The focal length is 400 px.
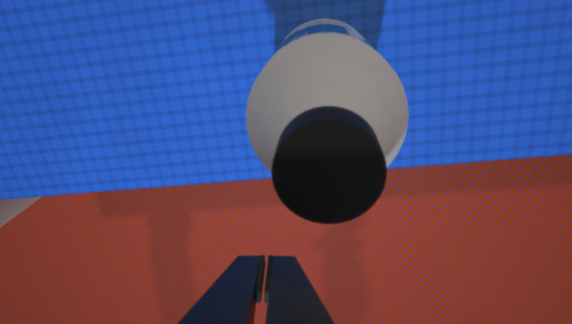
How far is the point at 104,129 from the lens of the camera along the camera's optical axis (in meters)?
0.273

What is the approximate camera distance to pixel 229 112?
10.29 inches

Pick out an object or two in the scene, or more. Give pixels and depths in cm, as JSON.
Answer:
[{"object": "bottle", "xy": [327, 140], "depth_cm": 10.1}]

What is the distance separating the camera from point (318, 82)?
0.123m

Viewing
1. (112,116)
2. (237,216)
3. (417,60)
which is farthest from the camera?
(237,216)

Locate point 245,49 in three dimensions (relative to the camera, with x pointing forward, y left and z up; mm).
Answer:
(245, 25, 68)

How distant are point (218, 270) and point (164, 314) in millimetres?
258

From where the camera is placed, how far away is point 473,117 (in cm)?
25.0

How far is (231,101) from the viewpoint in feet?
0.848

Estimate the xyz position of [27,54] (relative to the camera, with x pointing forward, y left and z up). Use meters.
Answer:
(0.257, 0.165, 0.069)

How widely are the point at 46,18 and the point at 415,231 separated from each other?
39.34 inches

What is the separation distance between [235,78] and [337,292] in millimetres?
1031

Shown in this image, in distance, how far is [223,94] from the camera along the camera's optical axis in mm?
257

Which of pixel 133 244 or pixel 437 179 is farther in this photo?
pixel 133 244

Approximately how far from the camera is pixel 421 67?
241 mm

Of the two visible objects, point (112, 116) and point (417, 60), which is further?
point (112, 116)

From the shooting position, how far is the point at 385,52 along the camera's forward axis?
0.786 feet

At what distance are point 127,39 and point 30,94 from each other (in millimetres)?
81
